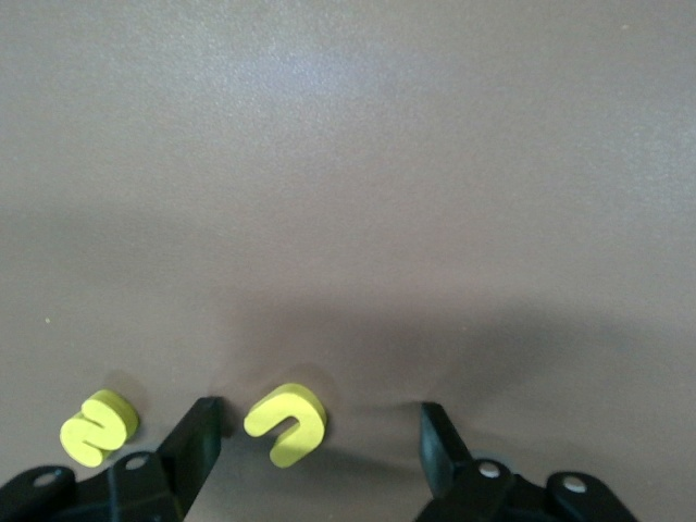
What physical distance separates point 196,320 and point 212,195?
1.75 inches

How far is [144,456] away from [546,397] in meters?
0.13

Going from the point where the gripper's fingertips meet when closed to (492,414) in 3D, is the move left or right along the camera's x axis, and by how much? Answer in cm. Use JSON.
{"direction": "right", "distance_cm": 6.0}

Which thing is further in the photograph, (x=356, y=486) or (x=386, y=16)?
(x=356, y=486)

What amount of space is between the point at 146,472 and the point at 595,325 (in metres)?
0.14

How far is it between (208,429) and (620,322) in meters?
0.14

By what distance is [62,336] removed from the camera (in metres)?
0.15

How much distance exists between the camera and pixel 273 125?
0.14 metres

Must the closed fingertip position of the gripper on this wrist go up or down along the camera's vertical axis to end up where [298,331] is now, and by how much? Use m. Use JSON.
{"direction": "up", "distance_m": 0.036}

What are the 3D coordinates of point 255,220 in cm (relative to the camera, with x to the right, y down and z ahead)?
(-3.2, -1.4, 14.2)

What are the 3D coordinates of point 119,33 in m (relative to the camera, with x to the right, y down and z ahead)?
(-0.076, -0.076, 0.137)

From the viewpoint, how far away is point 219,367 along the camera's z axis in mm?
150

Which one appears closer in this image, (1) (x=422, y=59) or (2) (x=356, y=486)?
(1) (x=422, y=59)

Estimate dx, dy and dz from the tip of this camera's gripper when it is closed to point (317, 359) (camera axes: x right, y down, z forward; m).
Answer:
(-0.001, -0.026, -0.016)

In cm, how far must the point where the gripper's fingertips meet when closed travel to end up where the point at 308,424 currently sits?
2.4

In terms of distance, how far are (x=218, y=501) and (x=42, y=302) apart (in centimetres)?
9.8

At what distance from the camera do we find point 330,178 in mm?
139

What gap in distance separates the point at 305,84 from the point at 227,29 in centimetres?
3.1

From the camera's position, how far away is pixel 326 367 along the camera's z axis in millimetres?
147

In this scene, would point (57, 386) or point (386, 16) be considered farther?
point (57, 386)

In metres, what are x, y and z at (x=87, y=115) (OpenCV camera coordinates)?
(-0.089, -0.050, 0.141)

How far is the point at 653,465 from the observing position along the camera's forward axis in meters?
0.14

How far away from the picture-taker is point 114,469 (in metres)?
0.11

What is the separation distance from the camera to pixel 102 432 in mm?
147

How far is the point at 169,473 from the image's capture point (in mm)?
116
